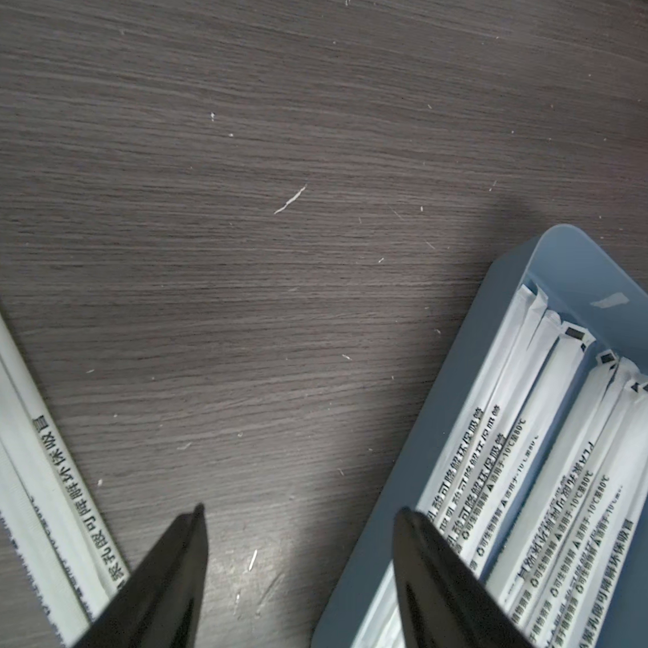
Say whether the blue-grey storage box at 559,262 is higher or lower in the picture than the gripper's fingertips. higher
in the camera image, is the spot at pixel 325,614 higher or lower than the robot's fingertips lower
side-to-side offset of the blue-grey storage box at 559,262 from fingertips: right 6.1 in
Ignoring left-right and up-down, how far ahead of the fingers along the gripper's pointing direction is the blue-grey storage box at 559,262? 5.9 in
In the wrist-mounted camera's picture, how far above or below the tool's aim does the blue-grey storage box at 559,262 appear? up 0.6 in
